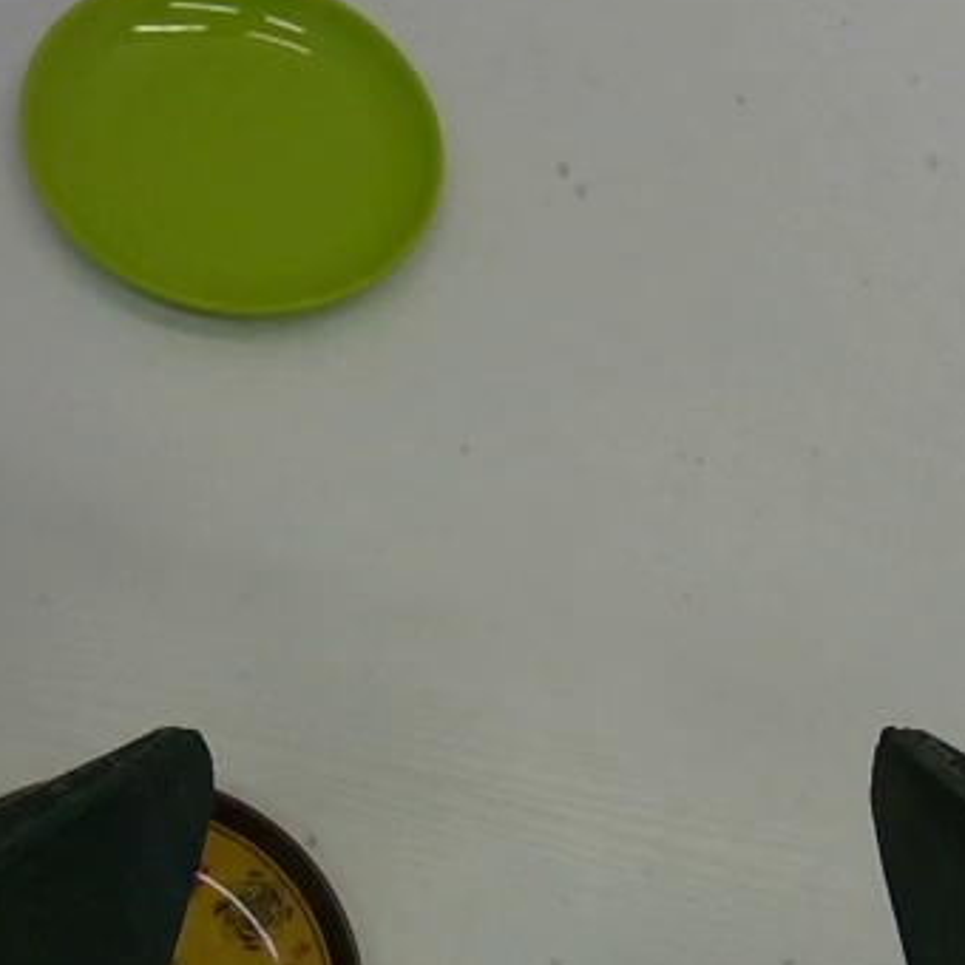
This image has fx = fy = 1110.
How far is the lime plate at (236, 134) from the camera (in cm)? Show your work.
Real size ~ 15.0 cm
Edge pixels: (21, 141), (441, 141)
Apparent size = 441 - 21 = 420 px
Distance = focal length * real size / apparent size = 1110 * 15.0 / 420 = 39.6 cm
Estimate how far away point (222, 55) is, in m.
0.420
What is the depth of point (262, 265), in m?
0.403
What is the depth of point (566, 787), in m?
0.388
